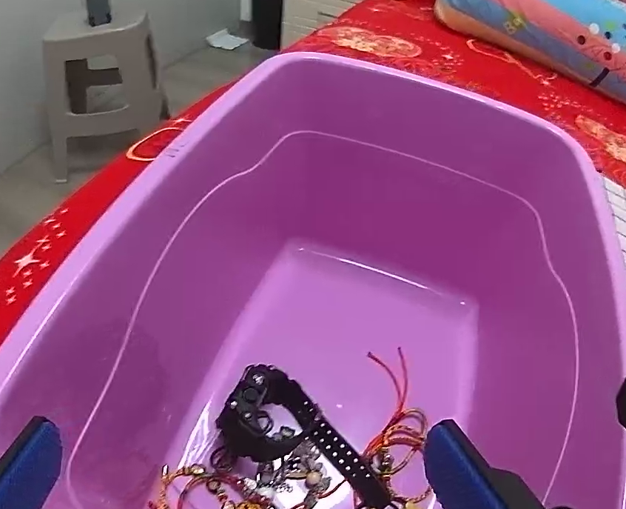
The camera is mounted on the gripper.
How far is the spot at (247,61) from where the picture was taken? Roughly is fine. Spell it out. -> One hundred ninety-five centimetres
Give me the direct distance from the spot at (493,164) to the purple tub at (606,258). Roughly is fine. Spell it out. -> Fourteen centimetres
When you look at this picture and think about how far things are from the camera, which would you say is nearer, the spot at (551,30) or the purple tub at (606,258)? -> The purple tub at (606,258)
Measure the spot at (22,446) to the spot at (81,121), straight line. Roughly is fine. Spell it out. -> One hundred thirty-three centimetres
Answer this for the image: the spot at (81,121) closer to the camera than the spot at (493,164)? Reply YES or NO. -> NO
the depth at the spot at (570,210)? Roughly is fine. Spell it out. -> Twenty-seven centimetres
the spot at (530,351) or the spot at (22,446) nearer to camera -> The spot at (22,446)
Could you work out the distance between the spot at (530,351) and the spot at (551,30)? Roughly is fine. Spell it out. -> Ninety-nine centimetres
